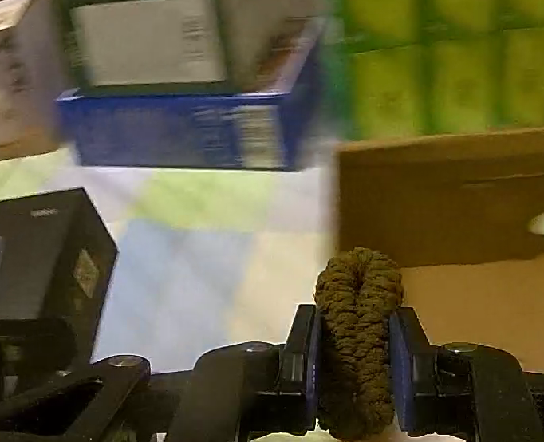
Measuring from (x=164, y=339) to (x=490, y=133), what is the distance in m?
0.304

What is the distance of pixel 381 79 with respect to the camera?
566mm

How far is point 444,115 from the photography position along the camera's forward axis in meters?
0.597

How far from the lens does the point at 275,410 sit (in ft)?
0.298

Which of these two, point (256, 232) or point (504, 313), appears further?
point (256, 232)

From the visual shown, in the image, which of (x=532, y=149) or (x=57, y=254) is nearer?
(x=57, y=254)

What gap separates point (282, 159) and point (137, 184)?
6.60 inches

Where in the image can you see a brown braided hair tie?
(357, 346)

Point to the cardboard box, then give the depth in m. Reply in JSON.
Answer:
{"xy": [461, 203], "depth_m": 0.447}

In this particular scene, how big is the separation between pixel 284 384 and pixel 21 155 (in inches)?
29.10

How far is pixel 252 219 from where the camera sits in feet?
1.922

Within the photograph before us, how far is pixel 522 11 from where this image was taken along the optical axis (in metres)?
0.535

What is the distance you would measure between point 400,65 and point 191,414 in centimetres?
53.0

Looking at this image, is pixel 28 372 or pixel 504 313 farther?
pixel 504 313

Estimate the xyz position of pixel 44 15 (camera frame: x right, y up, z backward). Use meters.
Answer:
(-0.306, 0.261, -0.713)

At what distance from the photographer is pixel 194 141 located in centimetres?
64.3

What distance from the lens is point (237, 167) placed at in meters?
0.651

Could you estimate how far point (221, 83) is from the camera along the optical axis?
0.592 meters

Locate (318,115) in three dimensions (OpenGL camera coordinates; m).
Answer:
(0.055, 0.125, -0.702)
